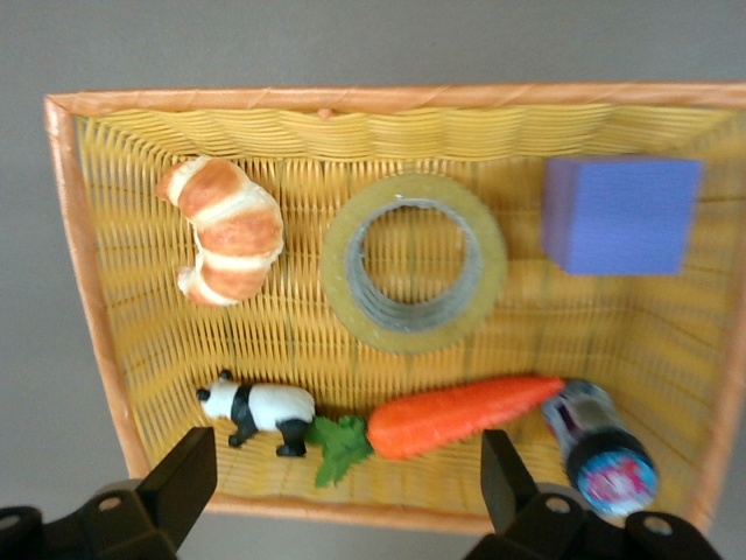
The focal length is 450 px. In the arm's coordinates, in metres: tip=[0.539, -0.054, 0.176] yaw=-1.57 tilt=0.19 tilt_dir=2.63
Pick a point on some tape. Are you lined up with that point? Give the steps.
Tape: pixel (389, 326)
Where the gripper would land: (378, 334)
Gap right in the image ≈ 0.007 m
Gap up in the image ≈ 0.004 m
Image right, in the arm's axes = (cos(yaw), sin(yaw)) = (cos(-1.57), sin(-1.57)) = (0.001, -1.000)
Image up, in the arm's axes = (-sin(yaw), cos(yaw)) = (1.000, 0.001)
Move = gap right * image right + gap up * image up = 0.007 * (0.001, -1.000) + 0.004 * (1.000, 0.001) = (0.004, -0.007) m
New position = tip + move = (0.539, -0.054) + (0.004, -0.007) = (0.543, -0.061) m
Length of the move = sqrt(0.004^2 + (-0.007)^2) = 0.008 m
Lined up (within 0.02 m)? 0.008 < 0.02, so yes
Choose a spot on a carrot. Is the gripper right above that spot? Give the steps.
Carrot: pixel (413, 425)
Where the gripper would land: (378, 334)
Gap right in the image ≈ 0.021 m
Gap up in the image ≈ -0.077 m
Image right, in the arm's axes = (cos(yaw), sin(yaw)) = (cos(-1.57), sin(-1.57)) = (0.001, -1.000)
Image up, in the arm's axes = (-sin(yaw), cos(yaw)) = (1.000, 0.001)
Move = gap right * image right + gap up * image up = 0.021 * (0.001, -1.000) + (-0.077) * (1.000, 0.001) = (-0.077, -0.021) m
New position = tip + move = (0.539, -0.054) + (-0.077, -0.021) = (0.462, -0.075) m
Length of the move = sqrt((-0.077)^2 + (-0.021)^2) = 0.080 m
Lined up (within 0.02 m)? 0.080 >= 0.02, so no
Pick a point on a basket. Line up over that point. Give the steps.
Basket: pixel (661, 338)
Where the gripper would land: (378, 334)
Gap right in the image ≈ 0.184 m
Gap up in the image ≈ -0.012 m
Image right, in the arm's axes = (cos(yaw), sin(yaw)) = (cos(-1.57), sin(-1.57)) = (0.001, -1.000)
Image up, in the arm's axes = (-sin(yaw), cos(yaw)) = (1.000, 0.001)
Move = gap right * image right + gap up * image up = 0.184 * (0.001, -1.000) + (-0.012) * (1.000, 0.001) = (-0.012, -0.184) m
New position = tip + move = (0.539, -0.054) + (-0.012, -0.184) = (0.527, -0.238) m
Length of the move = sqrt((-0.012)^2 + (-0.184)^2) = 0.184 m
Lined up before moving (within 0.02 m)? 0.184 >= 0.02, so no
